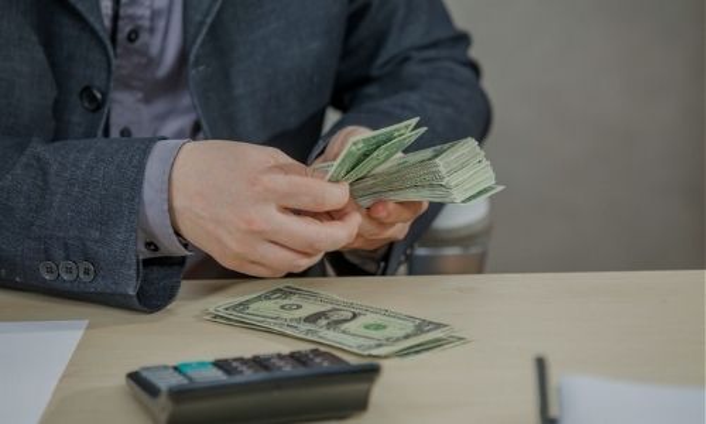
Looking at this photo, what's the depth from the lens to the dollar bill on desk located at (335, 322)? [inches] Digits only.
39.6

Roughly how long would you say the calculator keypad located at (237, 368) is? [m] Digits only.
0.107

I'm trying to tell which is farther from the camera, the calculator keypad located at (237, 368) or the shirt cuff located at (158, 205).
shirt cuff

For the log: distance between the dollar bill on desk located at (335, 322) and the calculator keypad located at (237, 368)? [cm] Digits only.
14.6

